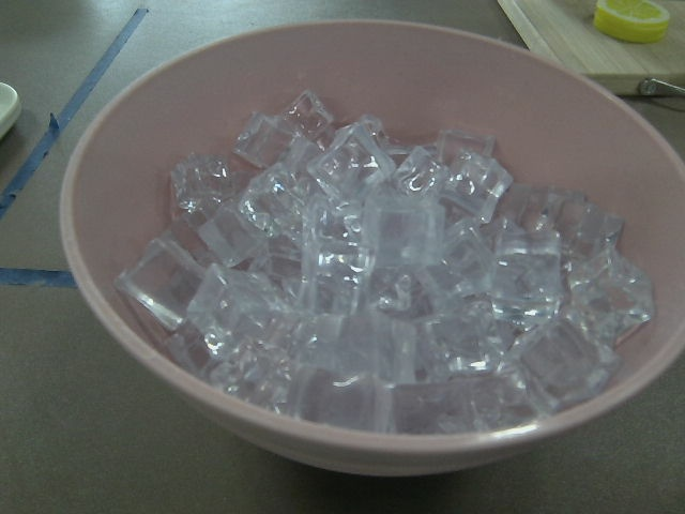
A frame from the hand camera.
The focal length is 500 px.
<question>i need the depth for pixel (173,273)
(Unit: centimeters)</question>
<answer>16.3 cm</answer>
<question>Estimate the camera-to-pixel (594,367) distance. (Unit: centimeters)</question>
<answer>14.6 cm</answer>
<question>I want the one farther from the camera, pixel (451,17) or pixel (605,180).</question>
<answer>pixel (451,17)</answer>
